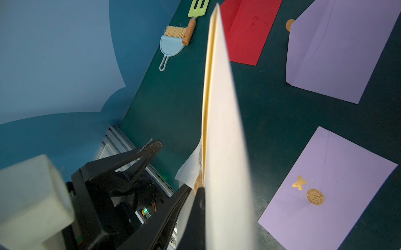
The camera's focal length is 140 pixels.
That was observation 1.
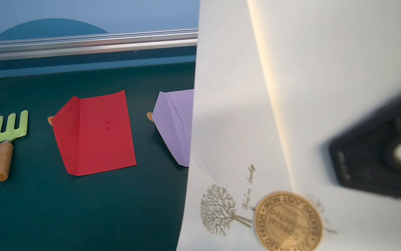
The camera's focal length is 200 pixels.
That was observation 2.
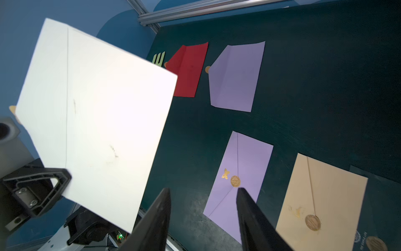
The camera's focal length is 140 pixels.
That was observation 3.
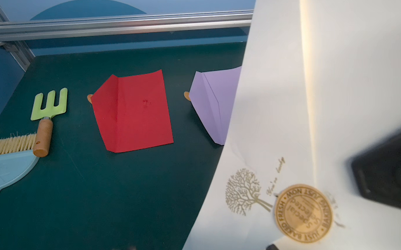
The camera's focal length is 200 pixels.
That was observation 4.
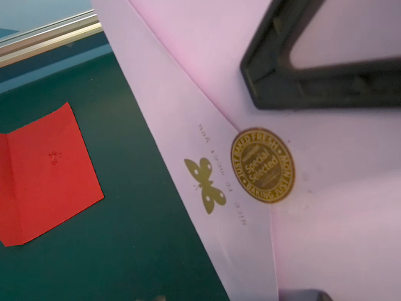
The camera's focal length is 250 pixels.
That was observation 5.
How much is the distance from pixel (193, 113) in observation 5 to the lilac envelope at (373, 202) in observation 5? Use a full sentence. The Euclidean distance from pixel (193, 113) in observation 5 to the lilac envelope at (373, 202) in observation 5 measures 7.5 cm.
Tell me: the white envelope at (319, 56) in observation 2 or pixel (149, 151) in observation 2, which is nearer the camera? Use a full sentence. For the white envelope at (319, 56) in observation 2 versus pixel (149, 151) in observation 2, closer to the camera is the white envelope at (319, 56) in observation 2.
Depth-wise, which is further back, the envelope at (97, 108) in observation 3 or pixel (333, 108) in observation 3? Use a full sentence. Comparing pixel (333, 108) in observation 3 and the envelope at (97, 108) in observation 3, the more distant object is pixel (333, 108) in observation 3.
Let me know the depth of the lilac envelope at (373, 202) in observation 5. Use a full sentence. The image puts the lilac envelope at (373, 202) in observation 5 at a depth of 6.6 cm.
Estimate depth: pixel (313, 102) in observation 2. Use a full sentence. The depth of pixel (313, 102) in observation 2 is 8.3 cm.
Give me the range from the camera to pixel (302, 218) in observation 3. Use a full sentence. Measured from the camera, pixel (302, 218) in observation 3 is 28.7 cm away.
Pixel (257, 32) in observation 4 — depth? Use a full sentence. The z-distance from the camera to pixel (257, 32) in observation 4 is 9.4 cm.
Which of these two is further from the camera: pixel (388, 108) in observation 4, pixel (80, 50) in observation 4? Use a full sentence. In terms of distance to the camera, between pixel (388, 108) in observation 4 and pixel (80, 50) in observation 4 the larger belongs to pixel (80, 50) in observation 4.
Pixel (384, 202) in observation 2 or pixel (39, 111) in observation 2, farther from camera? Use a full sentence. Looking at pixel (384, 202) in observation 2 and pixel (39, 111) in observation 2, the one further back is pixel (39, 111) in observation 2.
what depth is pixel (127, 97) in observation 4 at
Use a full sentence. Judging by eye, pixel (127, 97) in observation 4 is 44.8 cm from the camera.
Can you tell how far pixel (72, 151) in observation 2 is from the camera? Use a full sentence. From the lens, pixel (72, 151) in observation 2 is about 34.7 cm away.
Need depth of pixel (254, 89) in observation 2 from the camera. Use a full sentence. Measured from the camera, pixel (254, 89) in observation 2 is 9.3 cm away.
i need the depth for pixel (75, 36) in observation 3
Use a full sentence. From where the picture was taken, pixel (75, 36) in observation 3 is about 14.7 cm away.
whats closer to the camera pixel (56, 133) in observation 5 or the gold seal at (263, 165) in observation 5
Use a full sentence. Measured from the camera, the closer of pixel (56, 133) in observation 5 and the gold seal at (263, 165) in observation 5 is the gold seal at (263, 165) in observation 5.
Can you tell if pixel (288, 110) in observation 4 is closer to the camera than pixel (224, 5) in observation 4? yes
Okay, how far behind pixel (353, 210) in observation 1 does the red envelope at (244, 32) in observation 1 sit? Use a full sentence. Taking pixel (353, 210) in observation 1 as the reference, the red envelope at (244, 32) in observation 1 is farther away by 15.1 cm.
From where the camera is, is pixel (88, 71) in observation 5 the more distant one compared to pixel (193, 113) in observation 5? yes
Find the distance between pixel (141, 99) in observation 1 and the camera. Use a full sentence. From the lens, pixel (141, 99) in observation 1 is about 53.3 cm away.
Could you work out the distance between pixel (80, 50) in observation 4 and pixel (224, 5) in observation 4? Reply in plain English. Straight-line distance, pixel (80, 50) in observation 4 to pixel (224, 5) in observation 4: 41.2 cm.
